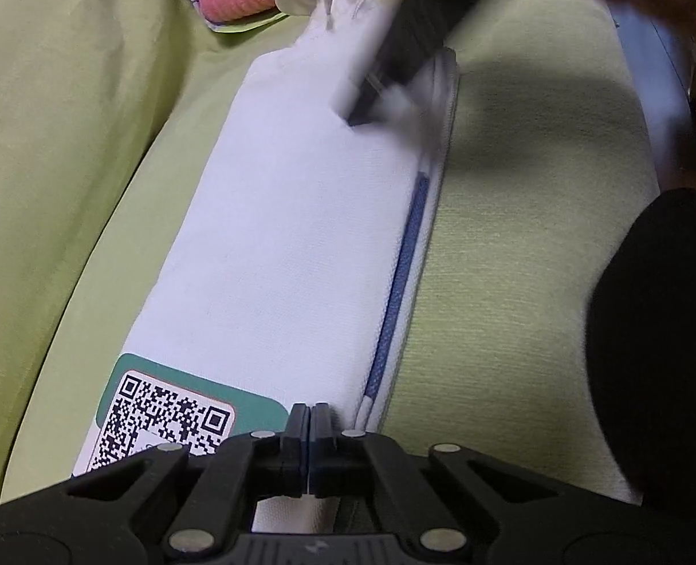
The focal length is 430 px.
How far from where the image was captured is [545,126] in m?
0.194

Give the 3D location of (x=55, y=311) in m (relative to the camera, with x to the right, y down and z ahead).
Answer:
(-0.346, 0.029, 0.423)

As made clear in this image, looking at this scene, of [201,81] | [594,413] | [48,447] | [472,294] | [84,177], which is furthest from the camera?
[201,81]

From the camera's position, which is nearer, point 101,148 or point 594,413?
point 594,413

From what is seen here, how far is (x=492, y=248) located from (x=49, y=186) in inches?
19.03

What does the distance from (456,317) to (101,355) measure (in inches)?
11.69

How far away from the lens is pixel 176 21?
21.31 inches

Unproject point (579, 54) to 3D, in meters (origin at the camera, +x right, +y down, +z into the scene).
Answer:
(0.147, -0.147, 0.214)

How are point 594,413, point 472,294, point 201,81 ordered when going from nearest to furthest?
point 594,413, point 472,294, point 201,81

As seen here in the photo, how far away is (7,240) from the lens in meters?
0.368

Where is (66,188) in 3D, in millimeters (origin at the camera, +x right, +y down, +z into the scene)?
(-336, -121, 427)

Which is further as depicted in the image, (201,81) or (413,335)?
(201,81)

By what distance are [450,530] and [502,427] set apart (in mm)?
84

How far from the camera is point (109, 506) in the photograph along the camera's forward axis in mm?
59

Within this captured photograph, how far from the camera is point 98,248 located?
446 mm

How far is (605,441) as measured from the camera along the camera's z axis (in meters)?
0.116

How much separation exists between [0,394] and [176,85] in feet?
1.639

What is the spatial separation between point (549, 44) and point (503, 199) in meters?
0.141

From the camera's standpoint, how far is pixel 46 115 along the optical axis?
395 millimetres

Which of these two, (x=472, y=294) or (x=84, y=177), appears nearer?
(x=472, y=294)

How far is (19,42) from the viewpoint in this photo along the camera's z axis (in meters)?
0.351

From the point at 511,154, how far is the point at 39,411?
1.578 ft

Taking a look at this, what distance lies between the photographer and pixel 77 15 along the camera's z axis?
15.99 inches
